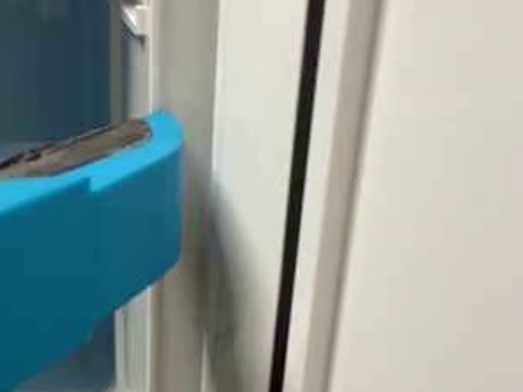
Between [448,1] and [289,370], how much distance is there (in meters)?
0.08

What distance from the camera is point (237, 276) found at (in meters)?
0.18

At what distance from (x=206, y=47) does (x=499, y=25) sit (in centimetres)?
7.0

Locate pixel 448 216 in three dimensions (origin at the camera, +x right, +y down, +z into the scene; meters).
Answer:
(0.031, 0.004, 0.133)

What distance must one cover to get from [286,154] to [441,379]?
52 millimetres

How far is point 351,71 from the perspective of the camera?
0.462ft

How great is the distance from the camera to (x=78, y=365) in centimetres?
29.0

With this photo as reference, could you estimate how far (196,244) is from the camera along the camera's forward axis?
188 millimetres

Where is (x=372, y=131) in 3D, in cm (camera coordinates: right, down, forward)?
(2.0, -1.2, 14.3)

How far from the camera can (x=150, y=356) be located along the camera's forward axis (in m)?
0.20

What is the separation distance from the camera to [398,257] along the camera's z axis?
14.3 centimetres

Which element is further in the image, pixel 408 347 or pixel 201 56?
pixel 201 56

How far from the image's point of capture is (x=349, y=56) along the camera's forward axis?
0.458 feet

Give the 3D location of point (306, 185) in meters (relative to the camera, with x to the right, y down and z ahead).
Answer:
(0.009, -0.002, 0.152)

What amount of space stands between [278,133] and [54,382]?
7.08 inches

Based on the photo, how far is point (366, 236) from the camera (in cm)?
14.9

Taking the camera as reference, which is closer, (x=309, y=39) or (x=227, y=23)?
(x=309, y=39)

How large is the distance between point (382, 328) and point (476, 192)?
0.116 feet

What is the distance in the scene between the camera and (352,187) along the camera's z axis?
0.488ft

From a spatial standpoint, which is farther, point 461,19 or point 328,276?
point 328,276

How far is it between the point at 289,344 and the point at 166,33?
74mm
